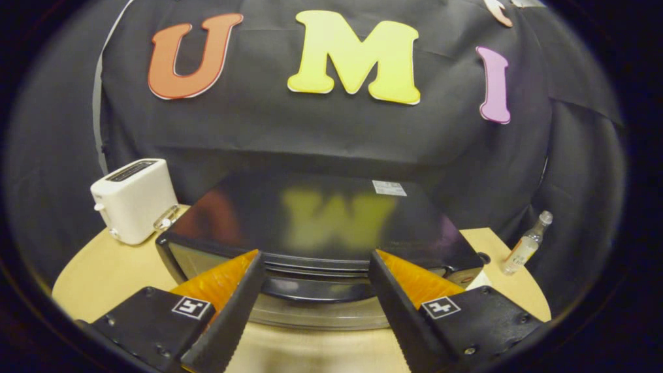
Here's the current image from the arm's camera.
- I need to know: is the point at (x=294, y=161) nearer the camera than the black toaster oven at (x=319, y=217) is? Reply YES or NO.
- NO
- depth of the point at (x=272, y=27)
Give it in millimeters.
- Its depth is about 383 millimeters.
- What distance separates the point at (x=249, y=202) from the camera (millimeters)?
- 235 millimeters or so.
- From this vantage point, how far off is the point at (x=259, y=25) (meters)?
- The camera is 0.37 meters from the point at (x=259, y=25).
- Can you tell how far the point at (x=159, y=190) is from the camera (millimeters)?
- That's 391 millimeters.
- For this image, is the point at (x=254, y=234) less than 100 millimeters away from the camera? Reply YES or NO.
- NO
